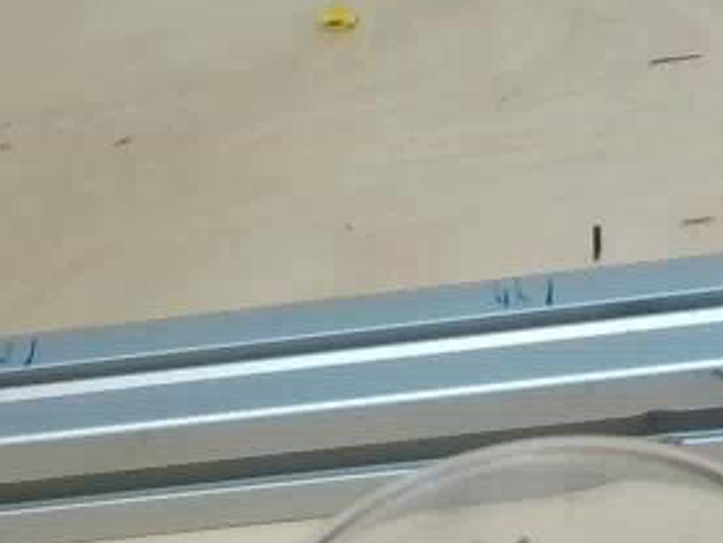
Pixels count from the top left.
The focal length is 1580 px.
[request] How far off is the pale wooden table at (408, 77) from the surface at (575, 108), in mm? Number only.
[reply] 47
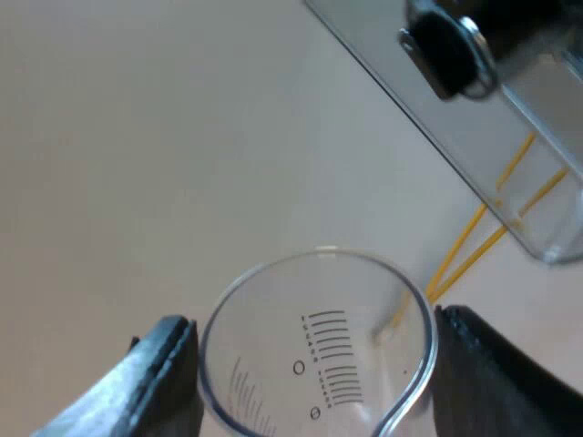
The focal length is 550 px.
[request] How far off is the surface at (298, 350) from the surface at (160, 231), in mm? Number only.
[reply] 668
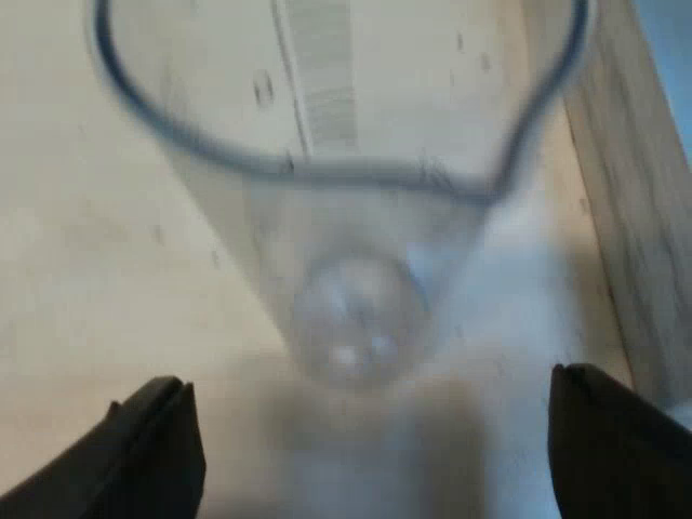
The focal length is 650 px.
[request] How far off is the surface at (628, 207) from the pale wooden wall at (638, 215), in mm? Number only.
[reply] 6
